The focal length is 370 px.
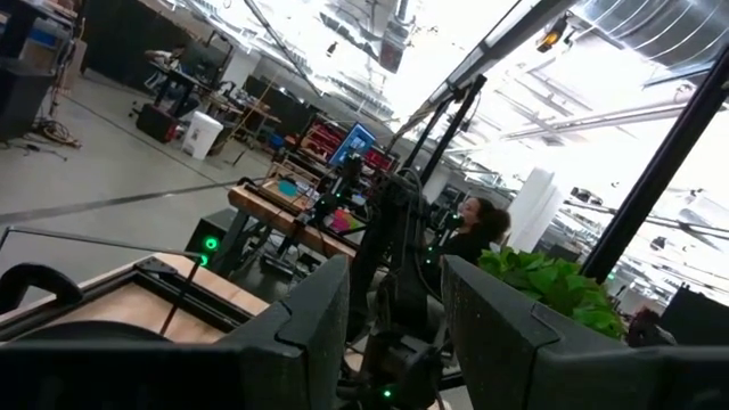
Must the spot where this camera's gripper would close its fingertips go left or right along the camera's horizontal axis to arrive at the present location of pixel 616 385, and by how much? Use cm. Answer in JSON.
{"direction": "right", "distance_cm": 2.0}

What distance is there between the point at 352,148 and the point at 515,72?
2.185 metres

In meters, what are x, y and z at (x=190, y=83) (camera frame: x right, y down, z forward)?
(-2.382, -1.676, 4.949)

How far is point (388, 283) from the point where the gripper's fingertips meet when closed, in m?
0.459

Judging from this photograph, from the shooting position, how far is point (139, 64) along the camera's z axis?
4865 mm

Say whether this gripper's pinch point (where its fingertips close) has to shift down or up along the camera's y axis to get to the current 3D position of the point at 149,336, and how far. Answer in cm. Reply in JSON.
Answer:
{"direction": "down", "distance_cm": 13.3}

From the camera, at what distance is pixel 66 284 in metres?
0.518

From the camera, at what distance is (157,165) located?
4105mm

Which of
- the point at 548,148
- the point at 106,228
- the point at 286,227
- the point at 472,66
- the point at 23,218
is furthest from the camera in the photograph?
the point at 548,148

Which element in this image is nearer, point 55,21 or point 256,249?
point 256,249

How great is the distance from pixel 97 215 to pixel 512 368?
10.455ft

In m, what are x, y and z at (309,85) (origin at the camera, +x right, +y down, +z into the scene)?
(-0.804, -1.691, 5.115)

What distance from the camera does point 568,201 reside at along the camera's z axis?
4.615 meters

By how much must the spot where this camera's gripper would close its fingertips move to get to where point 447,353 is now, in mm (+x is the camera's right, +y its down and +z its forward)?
(95, 173, 374)

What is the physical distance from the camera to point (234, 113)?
5151mm

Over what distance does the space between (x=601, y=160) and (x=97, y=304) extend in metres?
4.829

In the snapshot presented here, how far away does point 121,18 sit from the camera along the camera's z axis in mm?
4706

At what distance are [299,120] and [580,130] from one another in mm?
3550

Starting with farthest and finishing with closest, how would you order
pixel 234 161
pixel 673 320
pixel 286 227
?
pixel 234 161
pixel 673 320
pixel 286 227

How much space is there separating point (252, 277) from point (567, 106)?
3.642 m

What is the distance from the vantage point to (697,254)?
157.61 inches

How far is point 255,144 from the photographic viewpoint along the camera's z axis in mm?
5281

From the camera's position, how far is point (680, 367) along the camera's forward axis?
0.036 meters

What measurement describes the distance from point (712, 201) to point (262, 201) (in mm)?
4628

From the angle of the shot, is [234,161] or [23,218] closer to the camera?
[23,218]

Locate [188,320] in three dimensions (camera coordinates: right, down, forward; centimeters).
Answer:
(-32.1, 20.3, 65.8)

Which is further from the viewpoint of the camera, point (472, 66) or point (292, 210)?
point (472, 66)
